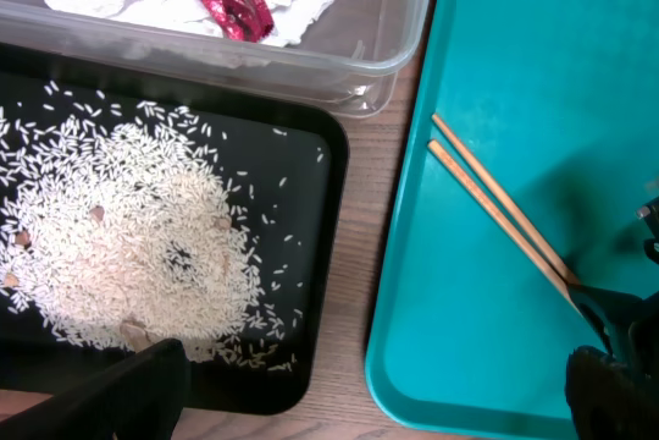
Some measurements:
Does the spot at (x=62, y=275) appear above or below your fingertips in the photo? Above
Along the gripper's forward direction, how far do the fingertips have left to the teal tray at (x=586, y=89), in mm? 230 mm
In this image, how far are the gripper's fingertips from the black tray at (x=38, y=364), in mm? 272 mm
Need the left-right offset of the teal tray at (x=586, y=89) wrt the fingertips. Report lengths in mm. Right: 152 mm
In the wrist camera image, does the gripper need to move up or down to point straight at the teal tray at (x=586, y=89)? Up
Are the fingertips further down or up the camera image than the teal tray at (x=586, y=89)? Down
